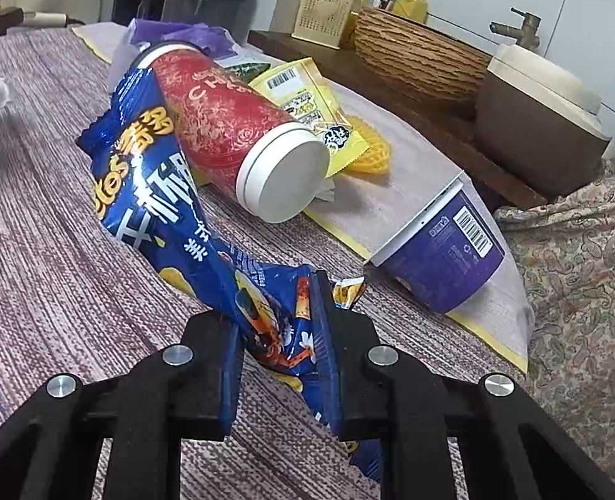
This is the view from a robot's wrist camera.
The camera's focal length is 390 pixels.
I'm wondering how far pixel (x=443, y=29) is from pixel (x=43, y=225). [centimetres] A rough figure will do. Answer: 111 cm
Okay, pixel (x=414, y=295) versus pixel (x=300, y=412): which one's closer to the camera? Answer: pixel (x=300, y=412)
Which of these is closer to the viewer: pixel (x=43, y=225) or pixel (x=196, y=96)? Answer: pixel (x=43, y=225)
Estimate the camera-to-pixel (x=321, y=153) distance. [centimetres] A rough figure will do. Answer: 23 cm
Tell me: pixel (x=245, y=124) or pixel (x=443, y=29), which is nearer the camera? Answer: pixel (x=245, y=124)
